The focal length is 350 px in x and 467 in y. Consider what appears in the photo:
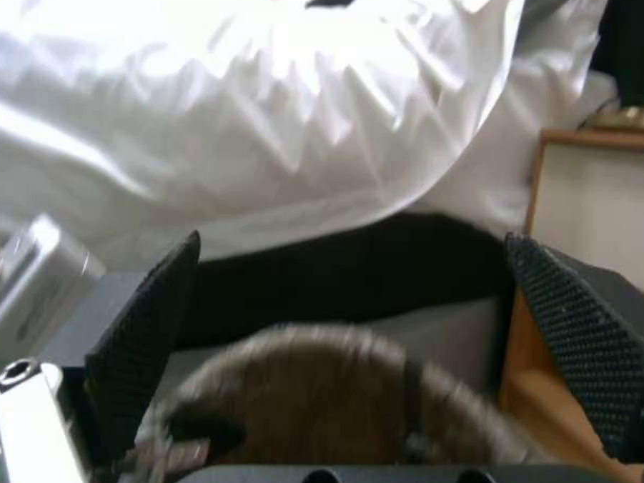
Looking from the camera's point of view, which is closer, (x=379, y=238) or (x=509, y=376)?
(x=379, y=238)

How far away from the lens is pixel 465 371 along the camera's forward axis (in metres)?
0.760

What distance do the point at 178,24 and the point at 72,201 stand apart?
0.623 feet

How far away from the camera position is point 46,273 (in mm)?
141

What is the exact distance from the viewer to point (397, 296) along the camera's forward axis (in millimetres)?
647

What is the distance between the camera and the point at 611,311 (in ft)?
0.258

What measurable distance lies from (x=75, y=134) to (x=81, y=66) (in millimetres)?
52

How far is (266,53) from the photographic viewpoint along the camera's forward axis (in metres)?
0.430

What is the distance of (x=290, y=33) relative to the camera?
1.490ft

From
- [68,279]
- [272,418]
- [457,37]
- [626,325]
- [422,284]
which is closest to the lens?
[626,325]

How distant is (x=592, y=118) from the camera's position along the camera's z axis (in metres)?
0.638

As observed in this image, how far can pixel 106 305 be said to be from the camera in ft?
0.270

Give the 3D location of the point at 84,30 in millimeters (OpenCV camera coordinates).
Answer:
(-254, -169, 362)

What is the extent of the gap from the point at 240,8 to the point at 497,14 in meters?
0.349

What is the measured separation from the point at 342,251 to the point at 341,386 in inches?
13.26

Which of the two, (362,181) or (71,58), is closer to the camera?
(71,58)

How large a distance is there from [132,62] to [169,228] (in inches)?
5.73

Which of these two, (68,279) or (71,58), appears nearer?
(68,279)

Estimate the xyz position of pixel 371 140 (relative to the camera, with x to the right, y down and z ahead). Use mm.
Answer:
(67, -104, 476)

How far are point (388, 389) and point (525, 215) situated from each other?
0.595m

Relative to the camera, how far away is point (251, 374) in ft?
0.736

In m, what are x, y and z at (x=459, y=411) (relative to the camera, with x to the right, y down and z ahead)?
(0.075, 0.070, 0.189)

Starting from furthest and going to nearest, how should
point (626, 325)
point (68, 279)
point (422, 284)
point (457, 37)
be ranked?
point (422, 284), point (457, 37), point (68, 279), point (626, 325)
